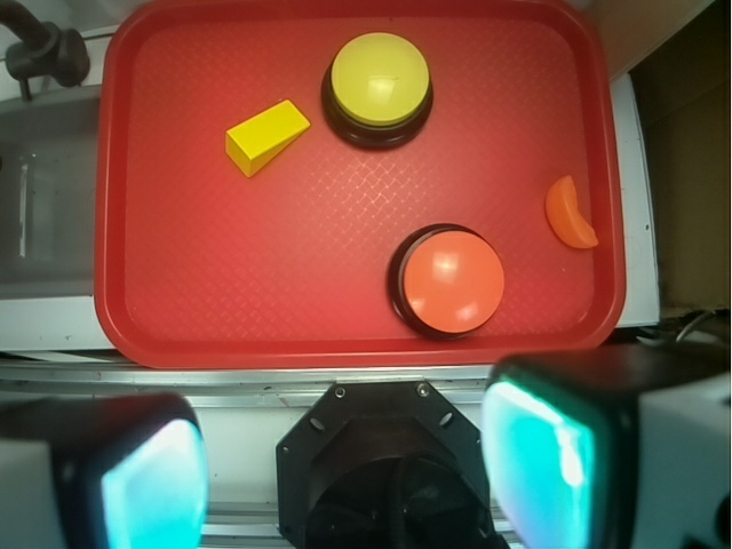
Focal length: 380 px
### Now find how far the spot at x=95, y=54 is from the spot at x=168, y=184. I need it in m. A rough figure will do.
0.14 m.

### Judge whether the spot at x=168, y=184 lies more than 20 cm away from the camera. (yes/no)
Yes.

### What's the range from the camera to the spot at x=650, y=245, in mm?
302 mm.

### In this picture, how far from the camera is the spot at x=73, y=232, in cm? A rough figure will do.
29 cm.

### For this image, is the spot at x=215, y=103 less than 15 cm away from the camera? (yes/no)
No.

